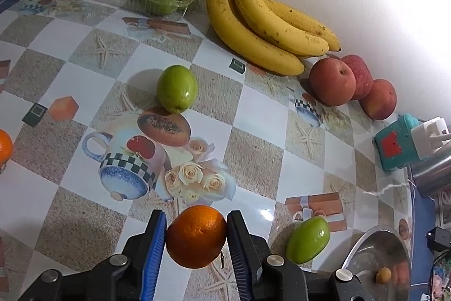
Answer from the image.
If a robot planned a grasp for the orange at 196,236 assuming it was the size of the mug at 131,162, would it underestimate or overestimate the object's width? overestimate
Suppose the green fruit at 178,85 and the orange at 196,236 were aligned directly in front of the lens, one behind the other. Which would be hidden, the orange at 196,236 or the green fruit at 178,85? the green fruit
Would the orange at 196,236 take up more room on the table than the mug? no
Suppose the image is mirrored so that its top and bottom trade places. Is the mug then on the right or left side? left
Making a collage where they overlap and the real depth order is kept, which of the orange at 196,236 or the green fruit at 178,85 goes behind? the green fruit
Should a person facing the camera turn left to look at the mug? no
